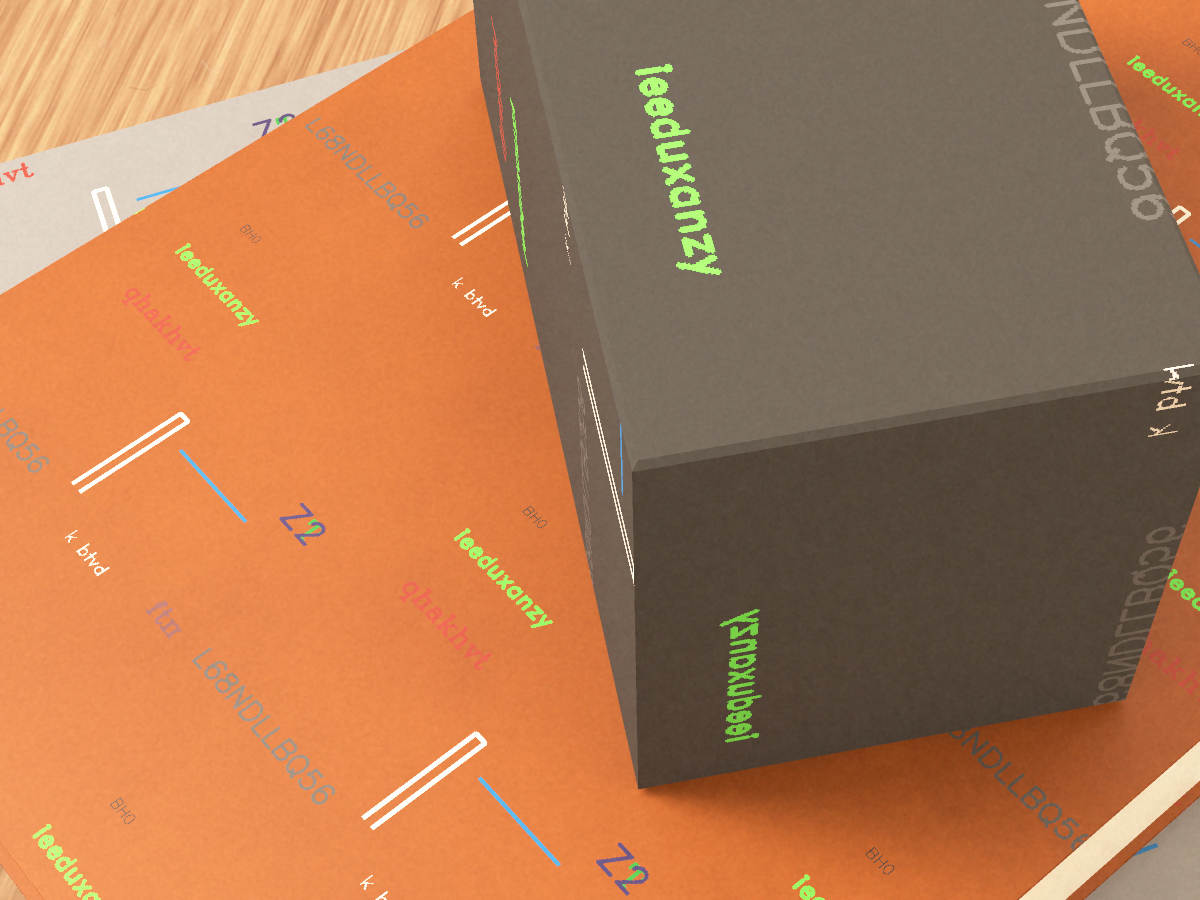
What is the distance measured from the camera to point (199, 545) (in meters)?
0.32

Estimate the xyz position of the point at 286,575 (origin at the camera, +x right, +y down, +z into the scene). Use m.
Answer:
(-0.043, 0.017, 0.315)

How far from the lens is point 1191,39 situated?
0.37 m

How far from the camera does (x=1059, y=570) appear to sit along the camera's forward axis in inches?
10.56

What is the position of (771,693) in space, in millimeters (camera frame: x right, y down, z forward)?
(21, 30, 280)

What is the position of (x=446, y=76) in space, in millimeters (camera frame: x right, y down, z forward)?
(-25, -61, 369)

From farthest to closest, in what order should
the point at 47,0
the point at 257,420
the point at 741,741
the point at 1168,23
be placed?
the point at 47,0, the point at 1168,23, the point at 257,420, the point at 741,741

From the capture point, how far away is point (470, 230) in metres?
0.35

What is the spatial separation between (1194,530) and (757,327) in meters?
0.10

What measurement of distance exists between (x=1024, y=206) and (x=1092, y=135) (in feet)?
0.04

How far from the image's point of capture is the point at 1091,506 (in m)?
0.26

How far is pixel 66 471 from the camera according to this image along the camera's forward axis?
1.069ft

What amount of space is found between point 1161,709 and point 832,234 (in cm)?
9.0

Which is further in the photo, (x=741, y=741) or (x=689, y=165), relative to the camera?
(x=741, y=741)

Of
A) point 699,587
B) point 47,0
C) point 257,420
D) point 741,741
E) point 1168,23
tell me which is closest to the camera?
point 699,587

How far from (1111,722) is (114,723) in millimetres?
132

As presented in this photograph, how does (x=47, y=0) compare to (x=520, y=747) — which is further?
(x=47, y=0)

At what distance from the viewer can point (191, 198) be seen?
35.5 centimetres

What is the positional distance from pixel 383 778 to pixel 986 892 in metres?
0.08

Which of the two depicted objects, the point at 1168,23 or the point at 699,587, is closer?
the point at 699,587

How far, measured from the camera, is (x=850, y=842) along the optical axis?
11.42 inches

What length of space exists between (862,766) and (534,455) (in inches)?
2.61

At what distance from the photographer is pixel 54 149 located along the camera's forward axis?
15.71 inches
